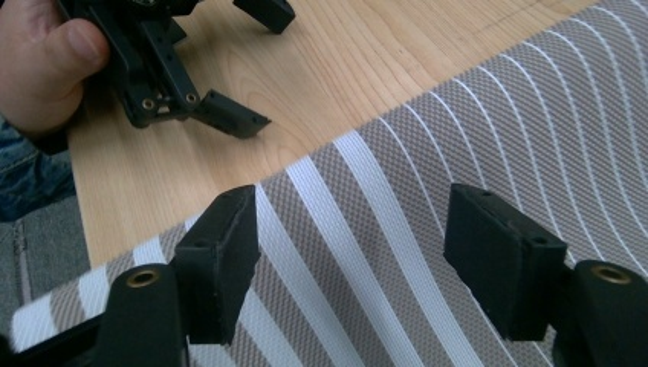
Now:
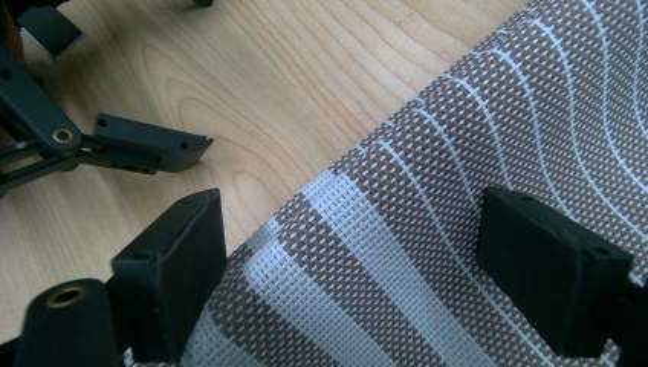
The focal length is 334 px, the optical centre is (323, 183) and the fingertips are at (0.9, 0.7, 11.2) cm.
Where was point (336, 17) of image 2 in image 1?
[367, 58]
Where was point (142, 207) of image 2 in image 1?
[212, 157]
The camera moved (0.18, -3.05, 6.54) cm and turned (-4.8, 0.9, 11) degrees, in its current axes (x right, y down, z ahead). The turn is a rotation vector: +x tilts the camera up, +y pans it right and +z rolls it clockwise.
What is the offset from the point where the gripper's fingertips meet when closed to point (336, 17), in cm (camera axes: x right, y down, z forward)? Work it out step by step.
Same point in image 1: (367, 58)
Lens distortion: small
With the camera's turn undone = (367, 58) rotated by (4.8, -0.9, -11) degrees = (335, 19)
Disparity in y = 19 − 17 = 2 px, too small to triangulate
Depth by eye ≈ 16.8 cm
Right of the camera = (x − centre x) × depth / focal length = (336 − 323) × 16.8 / 334 = 0.7 cm
Down from the camera = (y − centre y) × depth / focal length = (17 − 183) × 16.8 / 334 = -8.3 cm
Offset = (right, down, depth) − fingertips = (0.7, -8.3, 16.8) − (0.9, 0.7, 11.2) = (-0.2, -9.0, 5.6) cm
Between the fingers? no
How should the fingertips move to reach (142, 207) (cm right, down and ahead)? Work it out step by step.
Same point in image 1: (212, 157)
Lens distortion: small
With the camera's turn undone = (212, 157) rotated by (4.8, -0.9, -11) degrees = (200, 151)
Disparity in x = 200 − 142 = 58 px
Pixels from centre = 200 − 323 = -123 px
Depth = (focal length × move right − pixels from centre × move ahead) / disparity = (334 × 0.18 − (-123) × 6.54) / 58 = (60.12 − (-804.42)) / 58 = 864.54 / 58 = 14.9 cm
Right of the camera = (x − centre x) × depth / focal length = (142 − 323) × 14.9 / 334 = -8.1 cm
Down from the camera = (y − centre y) × depth / focal length = (207 − 183) × 14.9 / 334 = 1.1 cm
Offset = (right, down, depth) − fingertips = (-8.1, 1.1, 14.9) − (0.9, 0.7, 11.2) = (-9.0, 0.4, 3.7) cm
Between the fingers? no
